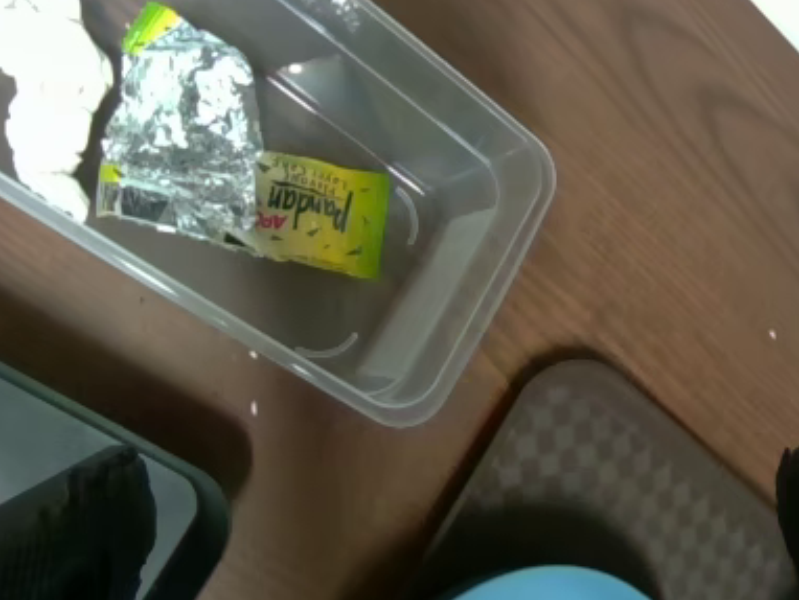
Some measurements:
<question>is the white scrap at (7,28) on the gripper's right side
Options: No | Yes</question>
<answer>No</answer>
<question>Estimate the vertical offset, in the end effector's frame, from the end-effector axis to the white scrap at (7,28).
Options: down: 0.031 m | up: 0.031 m</question>
<answer>up: 0.031 m</answer>
<question>Must the jaws be moved left so they line up with the silver wrapper at (185,128)?
Options: No | Yes</question>
<answer>Yes</answer>
<question>Estimate how far from the lens the silver wrapper at (185,128) is.
Options: 0.202 m | 0.141 m | 0.290 m | 0.098 m</question>
<answer>0.290 m</answer>
